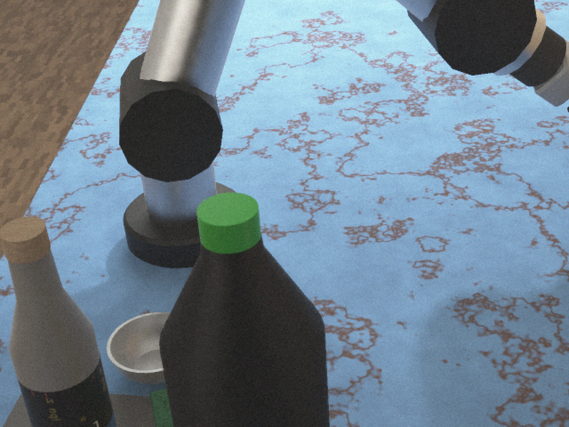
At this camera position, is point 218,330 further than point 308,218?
No

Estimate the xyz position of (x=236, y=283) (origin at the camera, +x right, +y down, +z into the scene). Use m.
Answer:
(-0.023, 0.034, 0.424)

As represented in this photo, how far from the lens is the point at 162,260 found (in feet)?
2.99

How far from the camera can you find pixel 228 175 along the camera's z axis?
1074mm

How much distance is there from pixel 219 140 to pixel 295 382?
45.0cm

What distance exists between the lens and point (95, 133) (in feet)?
3.92

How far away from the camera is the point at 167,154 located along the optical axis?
2.798 feet

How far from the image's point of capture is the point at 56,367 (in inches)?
23.44

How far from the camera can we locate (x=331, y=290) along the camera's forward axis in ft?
2.86

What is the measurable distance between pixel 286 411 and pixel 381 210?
22.21 inches

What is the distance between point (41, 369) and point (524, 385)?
398 millimetres

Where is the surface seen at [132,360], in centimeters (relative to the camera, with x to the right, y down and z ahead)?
(-13.7, 13.3, 79.1)

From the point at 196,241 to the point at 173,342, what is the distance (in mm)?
459

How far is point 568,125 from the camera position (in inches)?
44.34

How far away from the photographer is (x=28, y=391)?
2.007 ft

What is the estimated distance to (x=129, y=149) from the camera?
844 mm

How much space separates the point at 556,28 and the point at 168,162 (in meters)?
0.80

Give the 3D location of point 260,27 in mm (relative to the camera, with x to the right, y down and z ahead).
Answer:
(-40, -316, 1493)

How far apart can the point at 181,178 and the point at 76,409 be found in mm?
307
